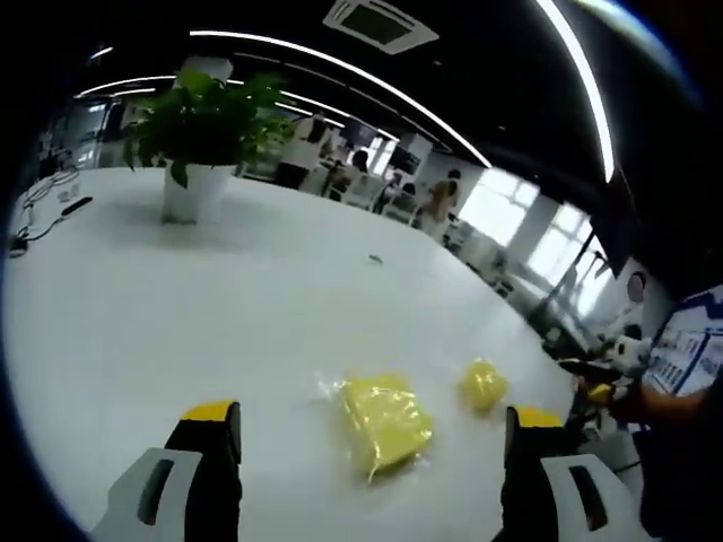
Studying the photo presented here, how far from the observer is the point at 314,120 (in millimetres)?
2011

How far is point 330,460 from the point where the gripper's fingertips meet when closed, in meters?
0.11

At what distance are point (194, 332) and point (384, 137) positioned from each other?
6696 millimetres

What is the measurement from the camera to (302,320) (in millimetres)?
312

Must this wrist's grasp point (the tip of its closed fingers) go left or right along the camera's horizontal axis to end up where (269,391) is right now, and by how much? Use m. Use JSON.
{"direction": "left", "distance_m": 0.098}

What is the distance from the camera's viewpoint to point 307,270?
42.5 cm

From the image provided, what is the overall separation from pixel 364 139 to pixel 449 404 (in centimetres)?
345.8

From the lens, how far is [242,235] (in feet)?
1.38

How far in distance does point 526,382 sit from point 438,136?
5.97m

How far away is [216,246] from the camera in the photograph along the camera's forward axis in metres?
0.35

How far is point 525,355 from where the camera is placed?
0.57 meters

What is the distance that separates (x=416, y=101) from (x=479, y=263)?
3.40m

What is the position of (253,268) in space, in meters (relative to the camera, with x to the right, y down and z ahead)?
(-0.194, -0.040, 0.353)

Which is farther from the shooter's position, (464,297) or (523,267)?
(523,267)

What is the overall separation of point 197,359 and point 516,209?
5237 mm

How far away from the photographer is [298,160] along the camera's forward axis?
2.20 meters

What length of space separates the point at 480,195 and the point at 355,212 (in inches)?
188.30

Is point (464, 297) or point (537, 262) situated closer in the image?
point (464, 297)

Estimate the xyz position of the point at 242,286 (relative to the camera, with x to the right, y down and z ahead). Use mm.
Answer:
(-187, -10, 306)

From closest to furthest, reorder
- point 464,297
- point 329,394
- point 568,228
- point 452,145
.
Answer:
point 329,394 < point 464,297 < point 568,228 < point 452,145

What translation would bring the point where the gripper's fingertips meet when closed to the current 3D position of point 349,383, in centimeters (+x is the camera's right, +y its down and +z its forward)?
(-2.0, 3.4, 8.8)

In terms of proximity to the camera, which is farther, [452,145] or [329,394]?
[452,145]

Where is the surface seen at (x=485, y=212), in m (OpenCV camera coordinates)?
(2.418, -1.738, 4.583)

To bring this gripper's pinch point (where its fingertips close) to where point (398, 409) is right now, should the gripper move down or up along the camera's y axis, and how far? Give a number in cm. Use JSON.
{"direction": "down", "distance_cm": 5.9}

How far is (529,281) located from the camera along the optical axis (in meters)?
3.75

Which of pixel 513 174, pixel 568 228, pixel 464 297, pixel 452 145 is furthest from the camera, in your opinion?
pixel 452 145

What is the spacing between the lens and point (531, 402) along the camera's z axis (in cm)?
38.2
